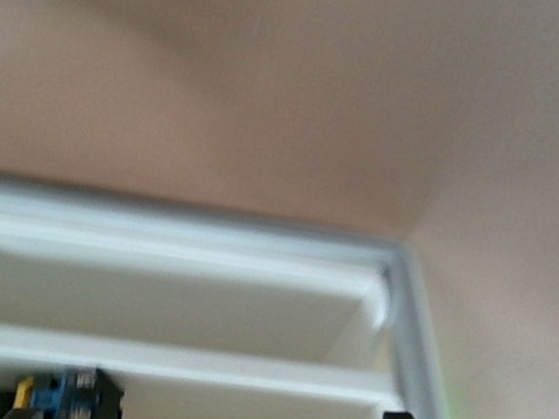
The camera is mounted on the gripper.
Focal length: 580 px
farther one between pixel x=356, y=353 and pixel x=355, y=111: pixel x=356, y=353
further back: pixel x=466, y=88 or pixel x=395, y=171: pixel x=395, y=171
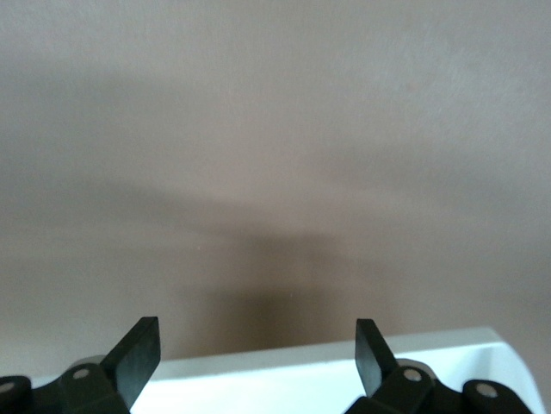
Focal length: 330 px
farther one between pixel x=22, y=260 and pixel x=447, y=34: pixel x=22, y=260
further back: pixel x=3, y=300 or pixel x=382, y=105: pixel x=3, y=300
